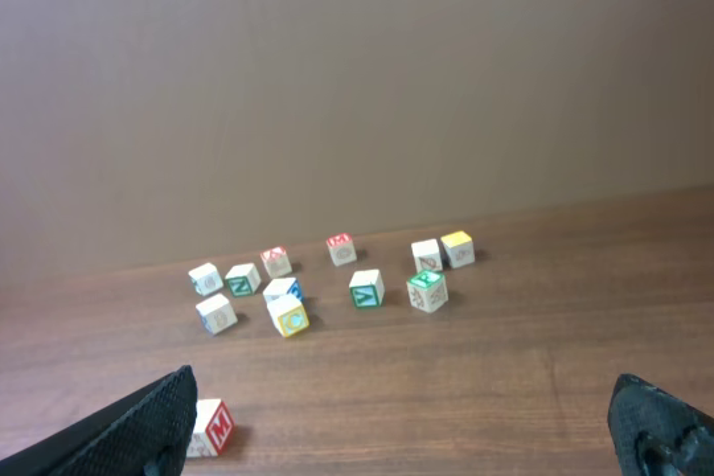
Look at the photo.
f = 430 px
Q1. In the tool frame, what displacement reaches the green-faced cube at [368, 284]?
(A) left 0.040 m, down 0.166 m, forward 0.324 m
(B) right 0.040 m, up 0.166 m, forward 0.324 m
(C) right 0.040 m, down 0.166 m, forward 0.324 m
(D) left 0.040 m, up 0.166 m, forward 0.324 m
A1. A

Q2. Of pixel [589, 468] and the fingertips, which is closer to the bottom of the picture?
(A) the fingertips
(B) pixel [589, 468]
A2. B

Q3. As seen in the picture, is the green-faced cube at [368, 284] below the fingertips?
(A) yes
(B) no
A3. B

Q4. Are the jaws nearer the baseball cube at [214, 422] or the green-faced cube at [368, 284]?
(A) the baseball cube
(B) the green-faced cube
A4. A

